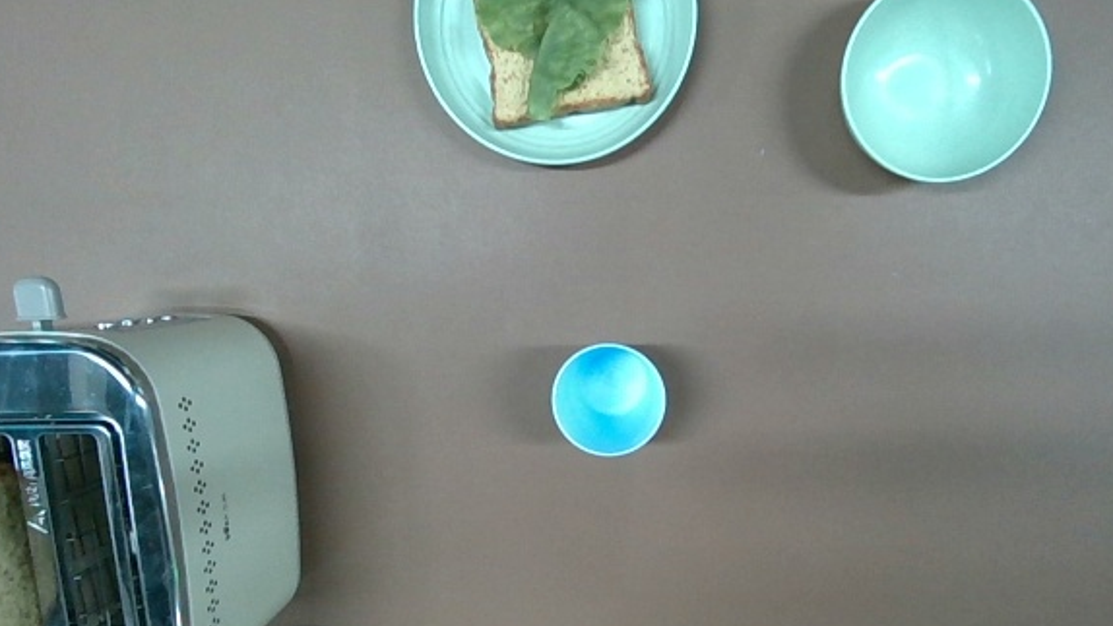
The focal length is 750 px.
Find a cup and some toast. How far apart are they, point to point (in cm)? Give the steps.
Cup: at (611, 398), depth ≈ 58.4 cm
Toast: at (0, 568), depth ≈ 44.5 cm
Gap in the image plane ≈ 38.0 cm
Depth gap = 58.4 − 44.5 = 13.9 cm
Total distance = √(gap in the image plane² + depth gap²) = √(38.0² + 13.9²) = 40.5 cm
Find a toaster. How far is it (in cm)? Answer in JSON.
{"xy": [128, 510], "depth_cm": 43.8}
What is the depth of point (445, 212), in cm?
57.4
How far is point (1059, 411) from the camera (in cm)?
57.4
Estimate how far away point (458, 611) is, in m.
0.630
